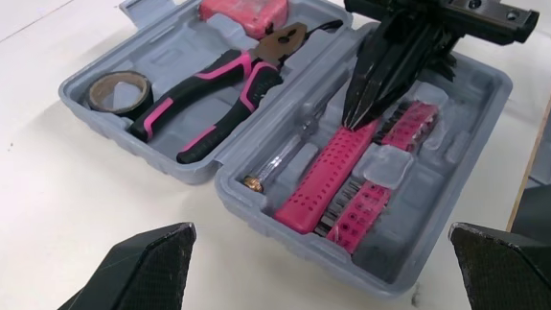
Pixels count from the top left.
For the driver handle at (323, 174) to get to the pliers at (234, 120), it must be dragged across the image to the left.
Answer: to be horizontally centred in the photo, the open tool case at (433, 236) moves left.
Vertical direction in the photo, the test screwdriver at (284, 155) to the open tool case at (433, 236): down.
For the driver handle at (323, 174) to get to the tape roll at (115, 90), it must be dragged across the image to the left.
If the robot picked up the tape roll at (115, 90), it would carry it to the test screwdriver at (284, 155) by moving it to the right in the frame.
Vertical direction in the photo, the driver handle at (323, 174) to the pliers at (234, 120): up.
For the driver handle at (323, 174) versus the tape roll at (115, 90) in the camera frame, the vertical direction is down.
